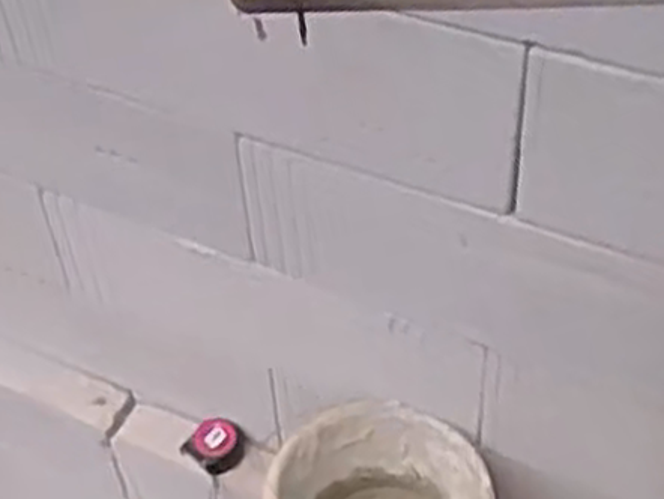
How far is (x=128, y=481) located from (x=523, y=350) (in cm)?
82.6

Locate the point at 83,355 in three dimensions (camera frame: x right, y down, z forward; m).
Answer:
(-0.384, 0.163, 1.752)

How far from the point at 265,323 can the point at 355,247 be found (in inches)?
9.81

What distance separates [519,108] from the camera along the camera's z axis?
102.0 cm

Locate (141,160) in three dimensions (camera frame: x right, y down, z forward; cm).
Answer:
(-22.7, -10.7, 136.2)

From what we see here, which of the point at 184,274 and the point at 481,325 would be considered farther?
the point at 184,274

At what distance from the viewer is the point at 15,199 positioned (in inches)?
61.85

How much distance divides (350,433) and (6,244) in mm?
603

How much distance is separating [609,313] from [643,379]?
0.097 meters

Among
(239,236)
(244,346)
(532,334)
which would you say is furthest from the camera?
(244,346)

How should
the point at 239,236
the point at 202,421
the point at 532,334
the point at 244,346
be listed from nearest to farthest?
1. the point at 532,334
2. the point at 239,236
3. the point at 244,346
4. the point at 202,421

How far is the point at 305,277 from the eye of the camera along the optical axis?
1.367 metres

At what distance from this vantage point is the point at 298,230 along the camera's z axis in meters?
1.302

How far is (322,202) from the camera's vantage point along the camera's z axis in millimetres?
1232

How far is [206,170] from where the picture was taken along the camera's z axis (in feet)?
4.298

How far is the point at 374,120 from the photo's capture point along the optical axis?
3.609 ft

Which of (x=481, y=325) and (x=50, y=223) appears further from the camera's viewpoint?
(x=50, y=223)

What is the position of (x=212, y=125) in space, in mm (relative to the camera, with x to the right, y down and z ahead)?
(-129, -134, 1238)

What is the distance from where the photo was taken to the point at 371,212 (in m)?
1.201

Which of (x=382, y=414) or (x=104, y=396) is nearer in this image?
(x=382, y=414)

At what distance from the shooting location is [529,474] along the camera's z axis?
142.6 cm

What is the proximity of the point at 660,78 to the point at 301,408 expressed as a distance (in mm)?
751

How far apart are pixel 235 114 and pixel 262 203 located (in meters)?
0.133
